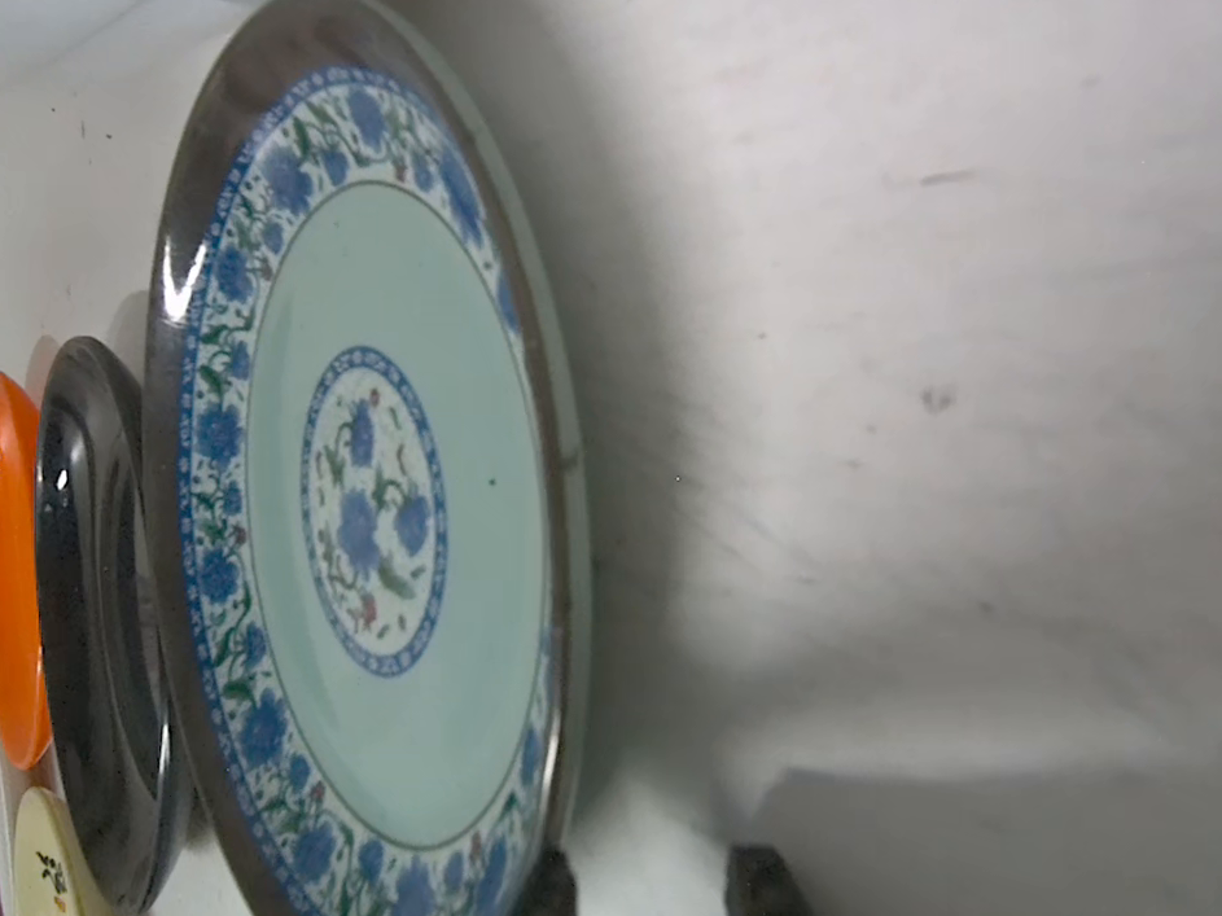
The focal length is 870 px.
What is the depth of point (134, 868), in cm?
23.9
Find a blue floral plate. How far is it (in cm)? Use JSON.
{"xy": [363, 482], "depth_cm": 14.8}
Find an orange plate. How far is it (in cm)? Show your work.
Location: (9, 417)
Edge pixels: (1, 373), (17, 768)
Apparent span = √((17 - 1)² + (768 - 373)²) = 395 px
True span ≈ 15.2 cm
Depth = focal length × true span / apparent span = 870 × 15.2 / 395 = 33.5 cm
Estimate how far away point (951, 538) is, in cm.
8.0
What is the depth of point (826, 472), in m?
0.089
